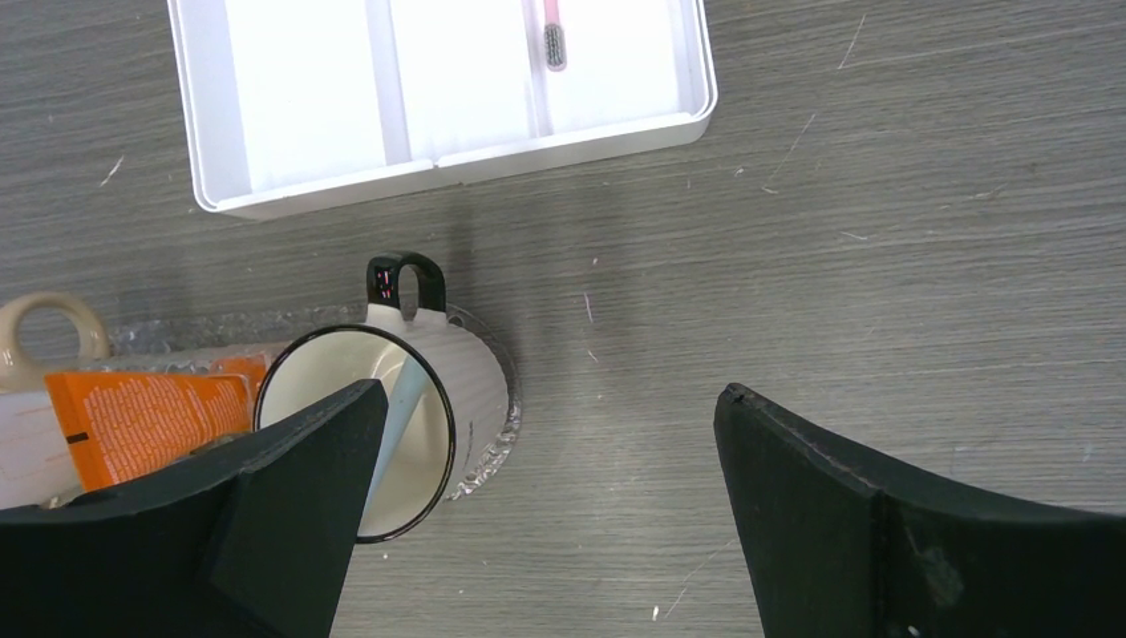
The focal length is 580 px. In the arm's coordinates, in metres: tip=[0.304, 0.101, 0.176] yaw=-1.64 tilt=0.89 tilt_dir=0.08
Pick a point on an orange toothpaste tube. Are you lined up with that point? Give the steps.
Orange toothpaste tube: at (138, 418)
Going straight down, the gripper lands at: (605, 359)
Offset right in the image ≈ -0.158 m
Offset up in the image ≈ -0.016 m
Image right, in the arm's axes = (cos(yaw), sin(yaw)) = (cos(-1.64), sin(-1.64)) = (-0.069, -0.998)
Image up, in the arm's axes = (-sin(yaw), cos(yaw)) = (0.998, -0.069)
Move = offset right × image right + offset up × image up = -0.158 × (-0.069, -0.998) + (-0.016) × (0.998, -0.069) = (-0.005, 0.159) m
Target = tip + move = (0.304, 0.101) + (-0.005, 0.159) = (0.299, 0.260) m
Length of the move = √((-0.005)² + 0.159²) = 0.159 m
Lined up (within 0.02 m)? 0.159 ≥ 0.02, so no
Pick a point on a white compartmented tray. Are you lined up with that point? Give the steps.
White compartmented tray: at (361, 100)
Going straight down, the gripper lands at: (605, 359)
Offset right in the image ≈ -0.136 m
Offset up in the image ≈ 0.146 m
Image right, in the arm's axes = (cos(yaw), sin(yaw)) = (cos(-1.64), sin(-1.64)) = (-0.069, -0.998)
Image up, in the arm's axes = (-sin(yaw), cos(yaw)) = (0.998, -0.069)
Move = offset right × image right + offset up × image up = -0.136 × (-0.069, -0.998) + 0.146 × (0.998, -0.069) = (0.155, 0.126) m
Target = tip + move = (0.304, 0.101) + (0.155, 0.126) = (0.459, 0.227) m
Length of the move = √(0.155² + 0.126²) = 0.200 m
Lined up (within 0.02 m)? 0.200 ≥ 0.02, so no
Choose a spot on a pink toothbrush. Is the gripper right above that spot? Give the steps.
Pink toothbrush: at (553, 29)
Going straight down, the gripper lands at: (605, 359)
Offset right in the image ≈ -0.026 m
Offset up in the image ≈ 0.176 m
Image right, in the arm's axes = (cos(yaw), sin(yaw)) = (cos(-1.64), sin(-1.64)) = (-0.069, -0.998)
Image up, in the arm's axes = (-sin(yaw), cos(yaw)) = (0.998, -0.069)
Move = offset right × image right + offset up × image up = -0.026 × (-0.069, -0.998) + 0.176 × (0.998, -0.069) = (0.177, 0.014) m
Target = tip + move = (0.304, 0.101) + (0.177, 0.014) = (0.481, 0.115) m
Length of the move = √(0.177² + 0.014²) = 0.178 m
Lined up (within 0.02 m)? 0.178 ≥ 0.02, so no
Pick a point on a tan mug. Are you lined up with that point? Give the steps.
Tan mug: at (33, 302)
Going straight down, the gripper lands at: (605, 359)
Offset right in the image ≈ -0.290 m
Offset up in the image ≈ 0.031 m
Image right, in the arm's axes = (cos(yaw), sin(yaw)) = (cos(-1.64), sin(-1.64)) = (-0.069, -0.998)
Image up, in the arm's axes = (-sin(yaw), cos(yaw)) = (0.998, -0.069)
Move = offset right × image right + offset up × image up = -0.290 × (-0.069, -0.998) + 0.031 × (0.998, -0.069) = (0.051, 0.287) m
Target = tip + move = (0.304, 0.101) + (0.051, 0.287) = (0.355, 0.388) m
Length of the move = √(0.051² + 0.287²) = 0.291 m
Lined up (within 0.02 m)? 0.291 ≥ 0.02, so no
